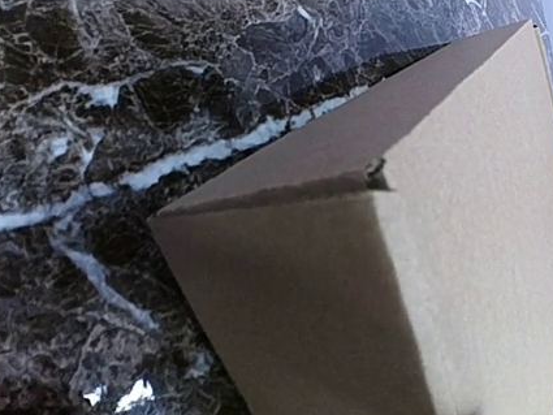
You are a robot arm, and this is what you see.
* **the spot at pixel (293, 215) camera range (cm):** 7
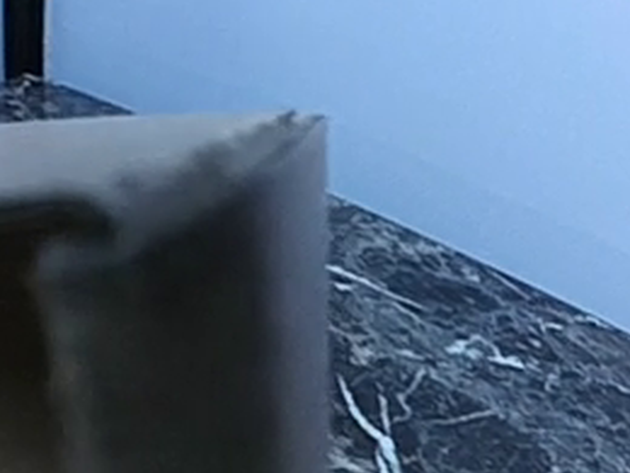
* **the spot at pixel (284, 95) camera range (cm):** 63
